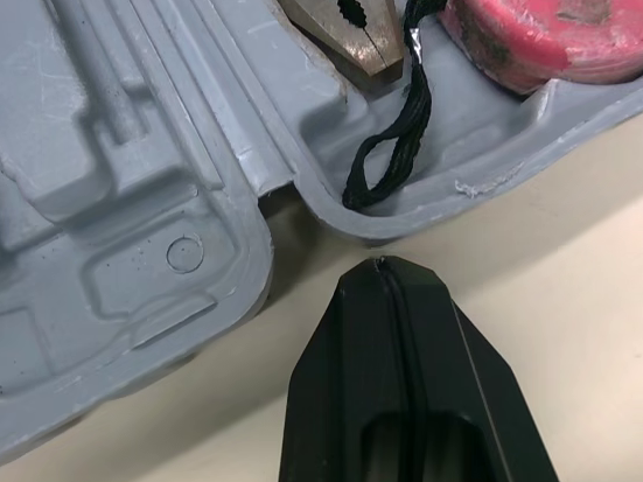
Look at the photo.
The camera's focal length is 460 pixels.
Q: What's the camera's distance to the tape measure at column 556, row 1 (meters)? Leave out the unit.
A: 0.094
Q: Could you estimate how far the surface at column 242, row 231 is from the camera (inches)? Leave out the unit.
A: 3.4
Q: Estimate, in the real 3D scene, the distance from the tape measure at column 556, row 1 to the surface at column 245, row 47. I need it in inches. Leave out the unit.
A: 2.7
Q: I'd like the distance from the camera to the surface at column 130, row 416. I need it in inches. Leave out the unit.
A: 3.7
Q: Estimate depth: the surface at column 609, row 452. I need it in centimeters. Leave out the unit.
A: 8.9
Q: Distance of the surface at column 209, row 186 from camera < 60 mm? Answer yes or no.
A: No.
